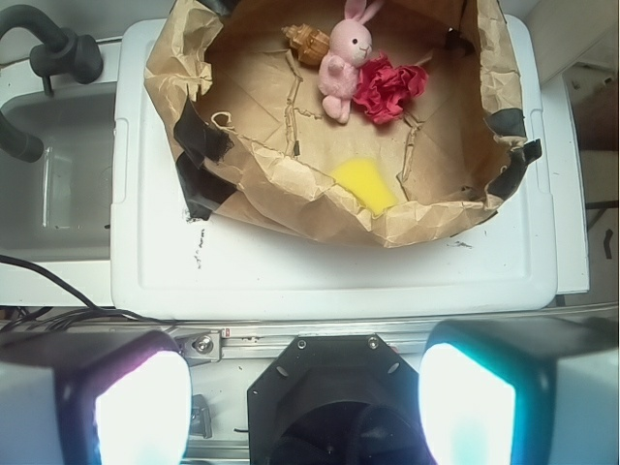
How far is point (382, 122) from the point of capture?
27.7cm

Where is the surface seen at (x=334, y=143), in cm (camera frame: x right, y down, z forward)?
(3.6, -8.4, 28.9)

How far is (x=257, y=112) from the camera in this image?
0.957 feet

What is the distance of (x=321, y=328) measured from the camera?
27.4 centimetres

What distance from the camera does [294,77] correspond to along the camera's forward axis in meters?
0.293

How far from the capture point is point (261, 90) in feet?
0.962

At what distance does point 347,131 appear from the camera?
0.290 metres

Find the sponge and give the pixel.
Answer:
[365,183]

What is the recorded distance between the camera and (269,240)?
278 millimetres

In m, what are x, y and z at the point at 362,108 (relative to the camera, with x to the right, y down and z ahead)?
(0.063, -0.119, 0.291)

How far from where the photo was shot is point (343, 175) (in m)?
0.273
